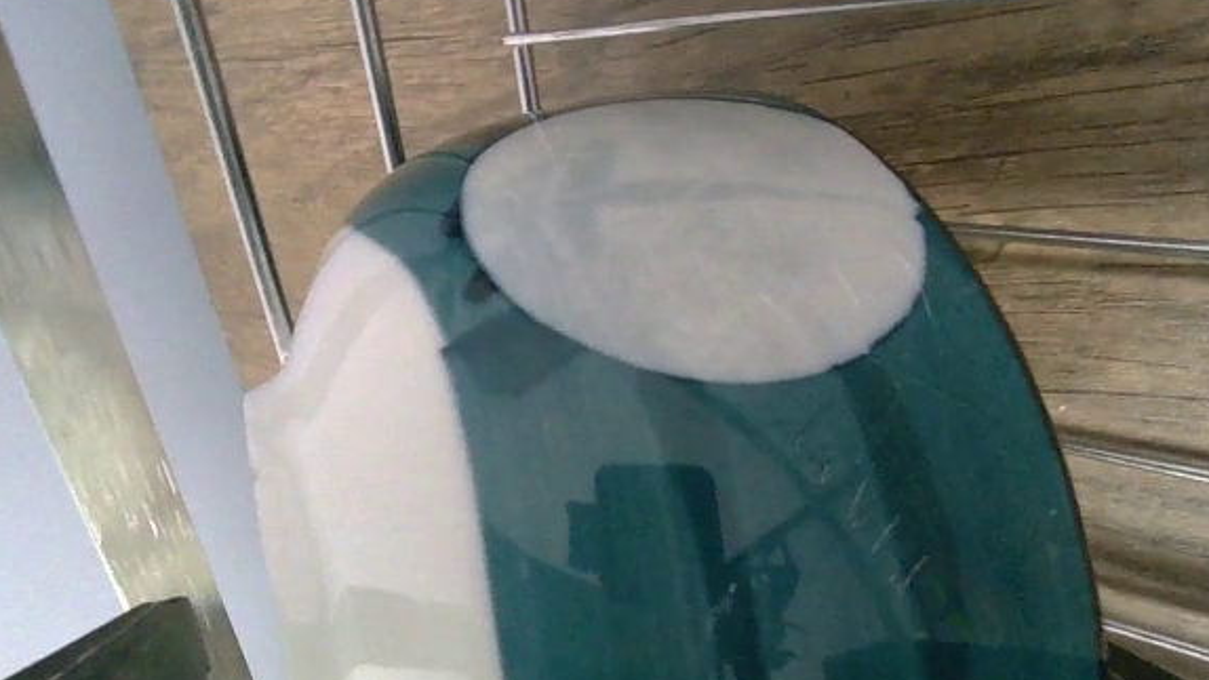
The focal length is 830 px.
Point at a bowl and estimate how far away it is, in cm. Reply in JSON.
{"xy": [738, 466], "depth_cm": 6.4}
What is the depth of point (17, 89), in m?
0.097
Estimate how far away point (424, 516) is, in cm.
6.6
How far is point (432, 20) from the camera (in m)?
0.194
